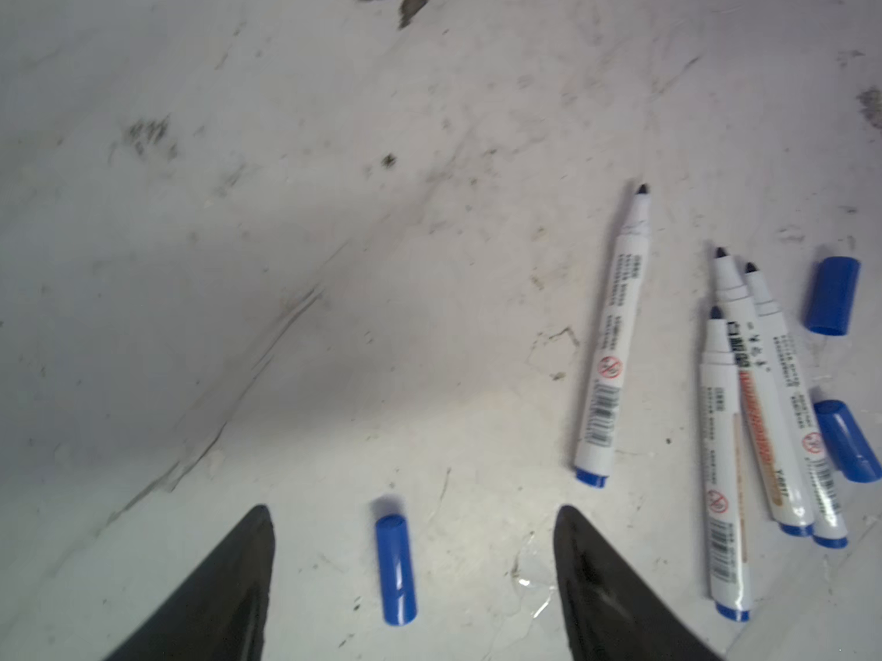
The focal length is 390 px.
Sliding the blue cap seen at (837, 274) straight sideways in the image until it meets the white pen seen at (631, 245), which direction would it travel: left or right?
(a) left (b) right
(a)

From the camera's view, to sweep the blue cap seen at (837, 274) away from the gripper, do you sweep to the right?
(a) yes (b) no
(a)

